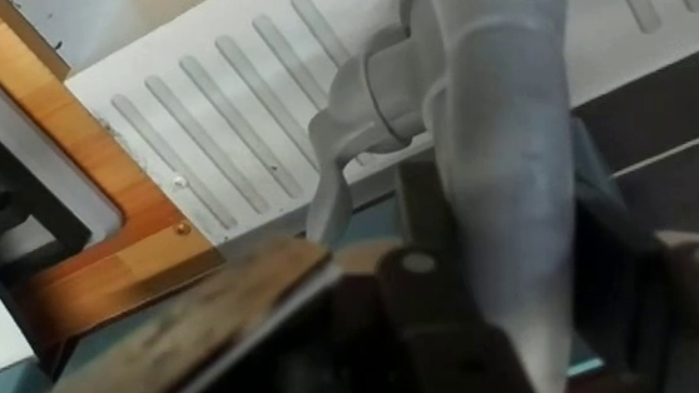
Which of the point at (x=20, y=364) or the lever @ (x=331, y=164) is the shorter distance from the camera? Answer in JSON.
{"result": "lever @ (x=331, y=164)"}

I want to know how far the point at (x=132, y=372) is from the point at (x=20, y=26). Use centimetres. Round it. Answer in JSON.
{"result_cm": 31}

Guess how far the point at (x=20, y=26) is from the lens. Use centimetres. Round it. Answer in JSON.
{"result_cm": 38}

